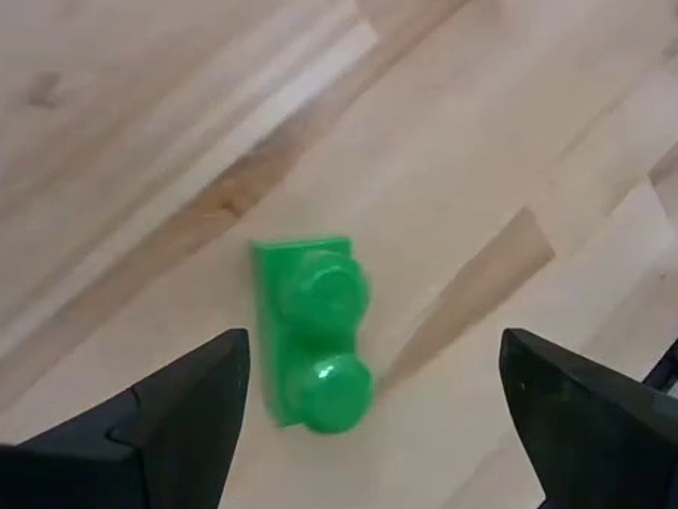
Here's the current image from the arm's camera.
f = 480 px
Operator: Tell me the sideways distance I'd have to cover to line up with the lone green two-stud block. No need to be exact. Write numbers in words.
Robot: eighteen millimetres to the left
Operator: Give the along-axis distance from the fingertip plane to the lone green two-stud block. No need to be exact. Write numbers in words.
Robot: forty-three millimetres
